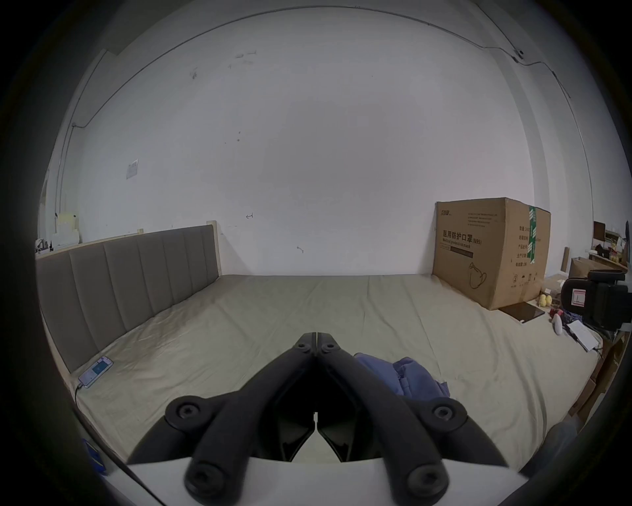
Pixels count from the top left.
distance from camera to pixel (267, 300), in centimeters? 81 cm
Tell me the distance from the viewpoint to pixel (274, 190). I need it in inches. 44 in
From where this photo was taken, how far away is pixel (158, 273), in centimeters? 63 cm
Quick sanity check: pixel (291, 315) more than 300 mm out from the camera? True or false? true
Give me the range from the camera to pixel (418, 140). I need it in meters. 0.99 m
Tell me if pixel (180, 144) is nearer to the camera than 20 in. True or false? false
